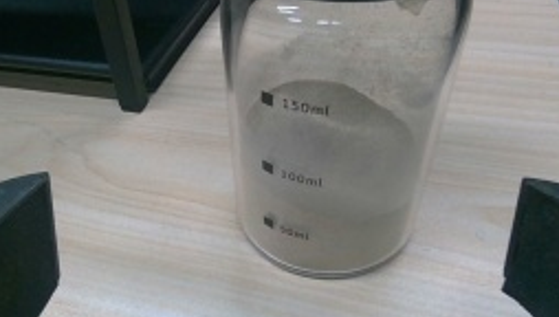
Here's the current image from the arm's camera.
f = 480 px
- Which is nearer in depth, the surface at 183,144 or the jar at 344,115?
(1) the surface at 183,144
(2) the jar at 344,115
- 2
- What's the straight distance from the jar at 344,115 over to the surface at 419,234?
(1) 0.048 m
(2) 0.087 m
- 2
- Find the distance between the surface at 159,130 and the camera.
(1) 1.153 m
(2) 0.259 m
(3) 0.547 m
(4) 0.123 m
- 2
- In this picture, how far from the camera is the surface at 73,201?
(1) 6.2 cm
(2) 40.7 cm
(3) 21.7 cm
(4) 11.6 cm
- 3
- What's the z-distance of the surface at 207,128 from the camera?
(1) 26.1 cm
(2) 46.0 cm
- 1
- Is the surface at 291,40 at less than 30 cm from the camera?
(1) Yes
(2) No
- 1
